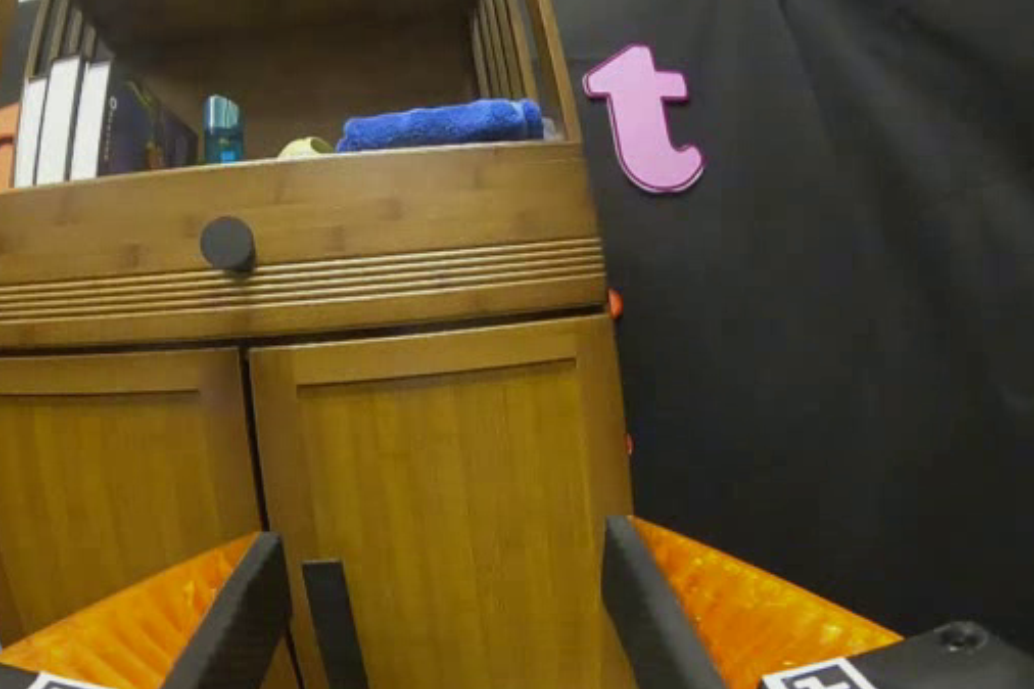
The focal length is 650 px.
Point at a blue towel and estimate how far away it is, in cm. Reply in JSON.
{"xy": [440, 121], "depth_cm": 59.6}
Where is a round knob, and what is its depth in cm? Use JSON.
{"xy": [227, 244], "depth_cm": 46.9}
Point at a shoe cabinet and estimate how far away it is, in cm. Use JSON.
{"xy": [274, 362], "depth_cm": 47.8}
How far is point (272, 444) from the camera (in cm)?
46.9
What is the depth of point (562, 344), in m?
0.497
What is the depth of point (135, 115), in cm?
69.9
